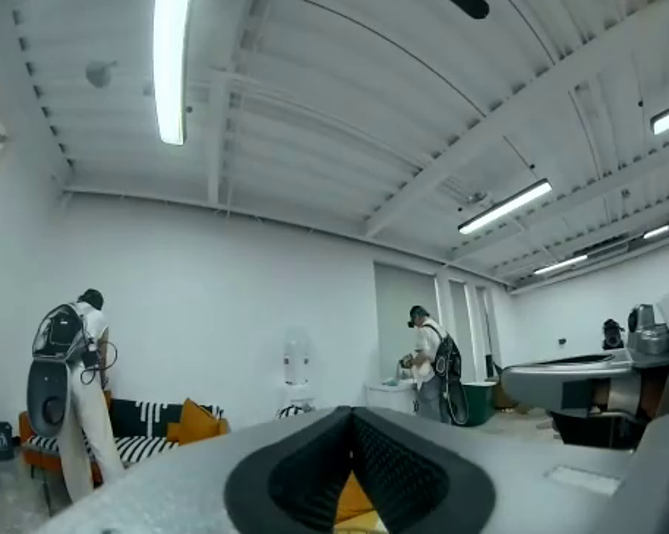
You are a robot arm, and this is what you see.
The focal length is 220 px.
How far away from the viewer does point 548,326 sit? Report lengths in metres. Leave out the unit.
4.03
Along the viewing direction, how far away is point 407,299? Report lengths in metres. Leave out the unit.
3.29
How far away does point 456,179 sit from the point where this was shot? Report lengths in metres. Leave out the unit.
2.19
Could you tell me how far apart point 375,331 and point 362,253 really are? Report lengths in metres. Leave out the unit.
1.10
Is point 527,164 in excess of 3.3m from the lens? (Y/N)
N.
